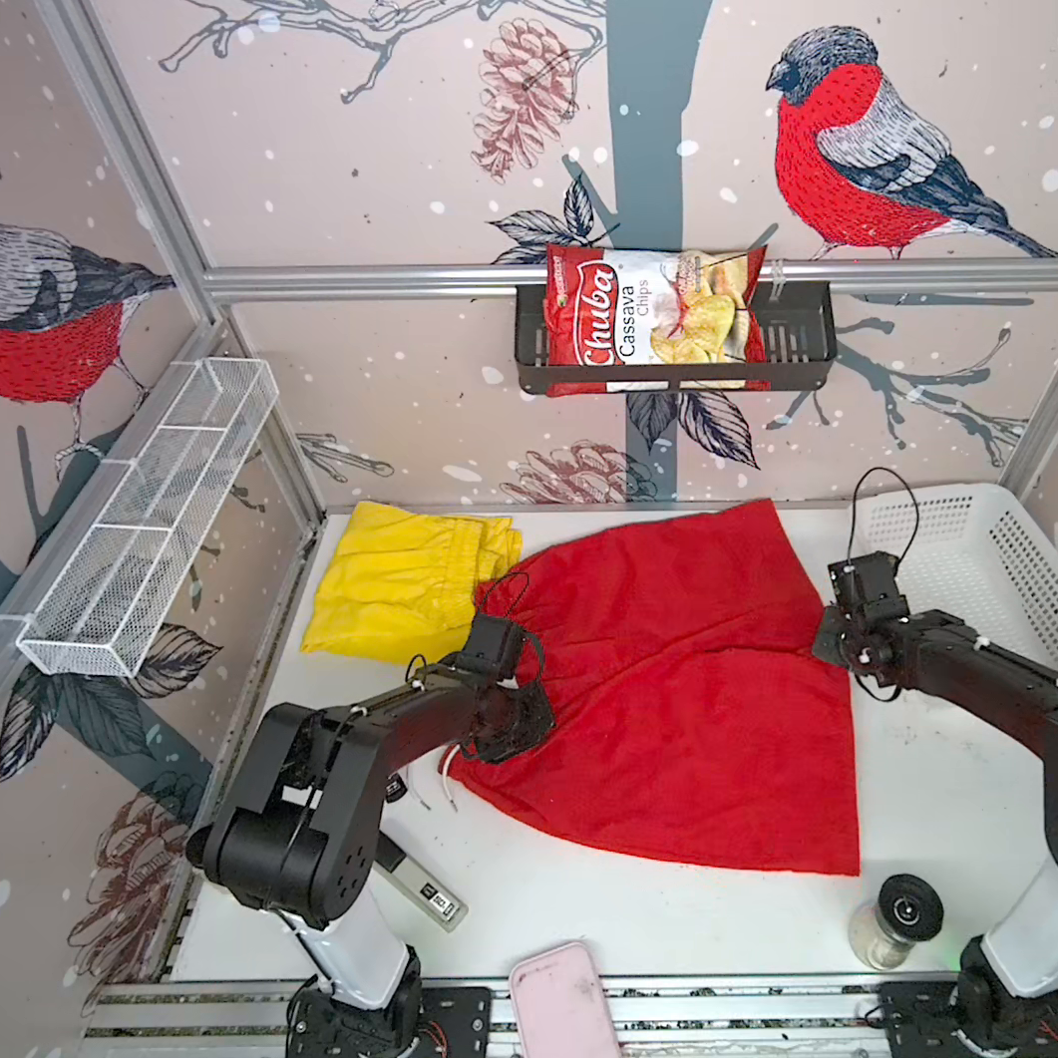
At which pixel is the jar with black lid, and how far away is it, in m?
(904, 911), 0.713 m
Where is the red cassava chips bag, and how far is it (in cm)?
(623, 318), 91.4 cm
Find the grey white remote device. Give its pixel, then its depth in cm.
(413, 881), 80.5 cm
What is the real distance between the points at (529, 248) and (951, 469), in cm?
78.7
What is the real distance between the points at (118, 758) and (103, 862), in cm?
10.9
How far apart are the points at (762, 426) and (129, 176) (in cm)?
90.6
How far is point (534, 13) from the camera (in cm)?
77.6
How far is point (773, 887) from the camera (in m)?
0.85
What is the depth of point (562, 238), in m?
0.96
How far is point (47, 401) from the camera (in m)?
0.73
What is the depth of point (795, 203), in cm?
93.4
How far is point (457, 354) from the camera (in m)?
1.07
